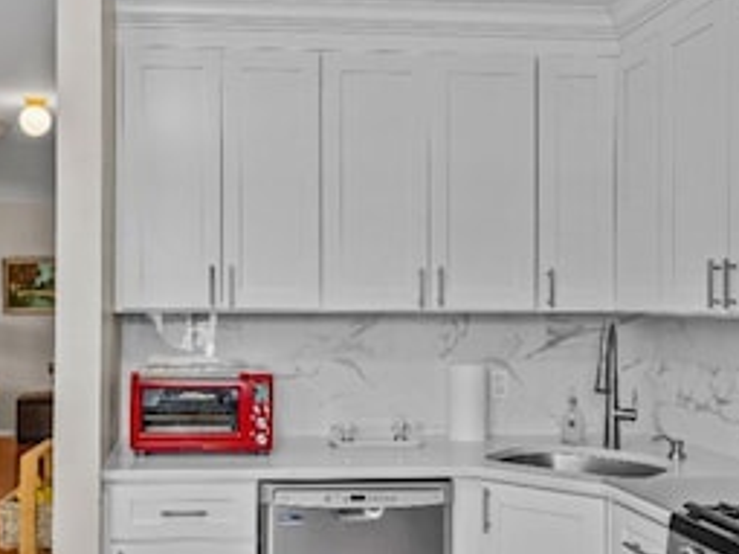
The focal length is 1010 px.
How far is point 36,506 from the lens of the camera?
4431 millimetres

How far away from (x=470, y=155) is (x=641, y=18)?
2.31ft

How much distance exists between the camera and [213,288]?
3.39 meters

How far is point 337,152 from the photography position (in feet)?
11.5

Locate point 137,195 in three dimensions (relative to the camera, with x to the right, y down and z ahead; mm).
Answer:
(-794, -275, 3360)

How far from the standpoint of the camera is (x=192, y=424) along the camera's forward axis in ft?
10.7

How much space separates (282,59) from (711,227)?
148 cm

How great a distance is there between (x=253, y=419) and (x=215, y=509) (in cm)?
34

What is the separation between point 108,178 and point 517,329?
1.63m

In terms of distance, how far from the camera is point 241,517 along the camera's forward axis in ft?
9.98

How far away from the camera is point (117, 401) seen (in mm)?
3544

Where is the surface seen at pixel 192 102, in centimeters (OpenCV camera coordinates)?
(-61, -59, 339)

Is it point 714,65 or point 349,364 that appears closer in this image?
point 714,65

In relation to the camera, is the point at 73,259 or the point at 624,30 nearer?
the point at 73,259

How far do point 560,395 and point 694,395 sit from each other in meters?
0.52

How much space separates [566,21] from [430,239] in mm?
905

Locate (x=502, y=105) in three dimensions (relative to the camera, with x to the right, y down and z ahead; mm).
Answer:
(454, -599, 3632)

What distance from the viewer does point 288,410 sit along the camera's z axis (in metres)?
3.72

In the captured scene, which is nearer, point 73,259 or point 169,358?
point 73,259

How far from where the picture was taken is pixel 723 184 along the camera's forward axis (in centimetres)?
296

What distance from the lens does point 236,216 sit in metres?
3.42
